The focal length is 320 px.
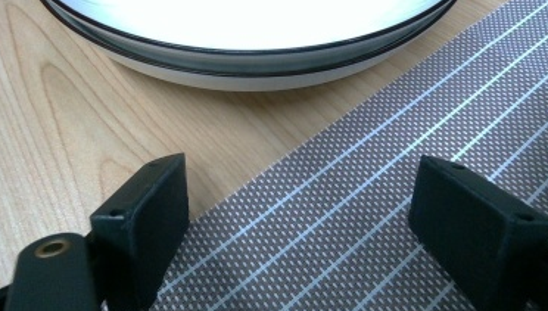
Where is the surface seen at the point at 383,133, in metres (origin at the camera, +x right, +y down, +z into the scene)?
(0.041, -0.008, 0.121)

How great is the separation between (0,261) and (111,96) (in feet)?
0.220

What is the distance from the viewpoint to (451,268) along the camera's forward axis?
0.242ft

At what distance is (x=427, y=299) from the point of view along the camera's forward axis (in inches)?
3.63

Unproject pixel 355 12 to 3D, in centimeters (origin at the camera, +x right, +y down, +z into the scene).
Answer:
(3.3, -5.8, 13.1)

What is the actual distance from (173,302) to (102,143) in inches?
2.49

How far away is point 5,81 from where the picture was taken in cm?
12.9

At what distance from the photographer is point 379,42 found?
0.094 m

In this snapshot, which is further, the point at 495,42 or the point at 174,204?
the point at 495,42

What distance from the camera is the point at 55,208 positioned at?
10.3 cm

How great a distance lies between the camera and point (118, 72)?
0.133 metres

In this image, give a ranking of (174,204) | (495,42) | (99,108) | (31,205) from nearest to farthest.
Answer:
(174,204), (31,205), (99,108), (495,42)

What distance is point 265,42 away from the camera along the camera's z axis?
12.2cm

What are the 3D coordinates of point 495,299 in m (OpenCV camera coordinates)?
(0.044, 0.028, 0.063)

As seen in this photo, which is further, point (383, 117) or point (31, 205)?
point (383, 117)

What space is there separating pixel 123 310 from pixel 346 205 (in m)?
0.071

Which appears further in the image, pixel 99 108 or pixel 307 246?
pixel 99 108

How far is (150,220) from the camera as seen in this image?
0.066 metres

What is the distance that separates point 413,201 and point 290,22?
83 millimetres

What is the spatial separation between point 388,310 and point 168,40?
0.097 meters

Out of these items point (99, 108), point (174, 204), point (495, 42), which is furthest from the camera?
point (495, 42)

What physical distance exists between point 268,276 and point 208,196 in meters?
0.032

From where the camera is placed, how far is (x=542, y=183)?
0.112 m
